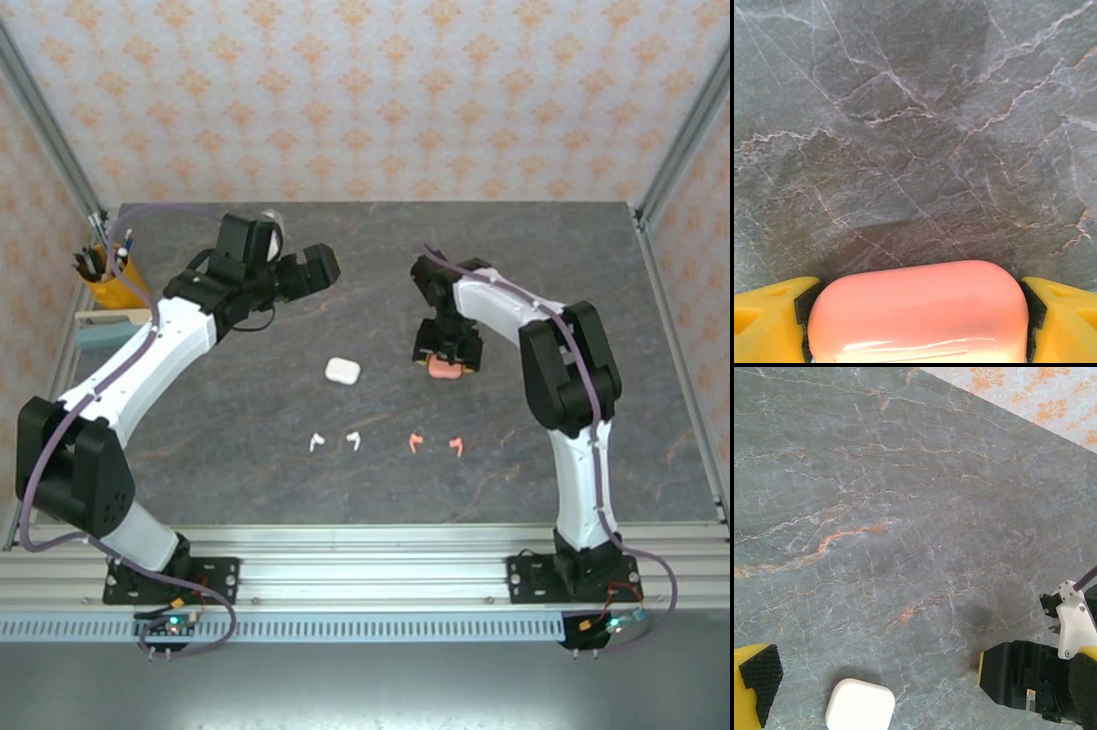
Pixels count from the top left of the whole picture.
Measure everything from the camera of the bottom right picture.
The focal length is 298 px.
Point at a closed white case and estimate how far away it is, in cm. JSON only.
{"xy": [859, 706], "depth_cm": 25.9}
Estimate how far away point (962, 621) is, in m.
0.357
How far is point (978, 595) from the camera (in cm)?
37.8
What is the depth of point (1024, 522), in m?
0.456
